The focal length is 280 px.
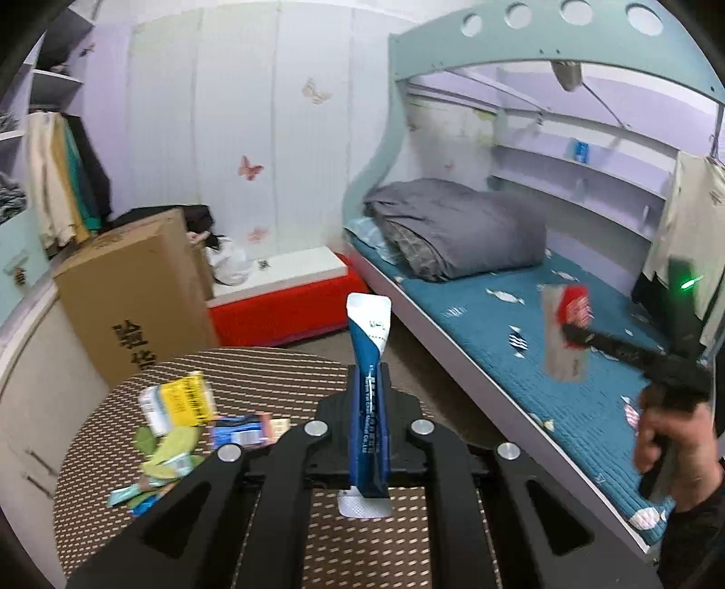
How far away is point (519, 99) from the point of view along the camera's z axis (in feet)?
4.202

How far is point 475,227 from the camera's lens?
1114 millimetres

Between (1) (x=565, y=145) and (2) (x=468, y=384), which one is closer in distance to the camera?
(2) (x=468, y=384)

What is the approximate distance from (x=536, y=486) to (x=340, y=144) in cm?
152.7

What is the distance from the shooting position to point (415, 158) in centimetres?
149.1

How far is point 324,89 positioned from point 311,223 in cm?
74.8

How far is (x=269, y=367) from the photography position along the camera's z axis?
0.376 m

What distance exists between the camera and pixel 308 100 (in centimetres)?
109.2

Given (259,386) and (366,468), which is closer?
(366,468)

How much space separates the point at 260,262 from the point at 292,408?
47.76 inches

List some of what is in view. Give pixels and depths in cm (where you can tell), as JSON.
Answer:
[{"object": "blue-and-white sachet", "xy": [369, 362], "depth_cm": 11.4}, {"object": "flattened red-and-white carton", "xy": [557, 353]}, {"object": "cardboard box", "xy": [135, 289], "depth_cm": 58.2}, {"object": "yellow packet", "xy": [183, 401], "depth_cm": 27.3}, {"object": "blue mattress", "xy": [521, 345], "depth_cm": 80.9}, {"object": "round woven table", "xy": [280, 376], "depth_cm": 36.1}]

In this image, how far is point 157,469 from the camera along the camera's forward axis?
0.642 feet

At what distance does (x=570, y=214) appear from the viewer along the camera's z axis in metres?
1.305

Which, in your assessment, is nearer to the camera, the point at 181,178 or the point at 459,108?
the point at 181,178

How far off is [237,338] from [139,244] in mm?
734

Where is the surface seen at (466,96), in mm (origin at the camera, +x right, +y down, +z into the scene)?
(646, -1314, 1332)

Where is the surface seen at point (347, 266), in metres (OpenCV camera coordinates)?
(-0.087, -0.177, 1.344)

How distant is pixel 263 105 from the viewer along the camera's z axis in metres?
1.020
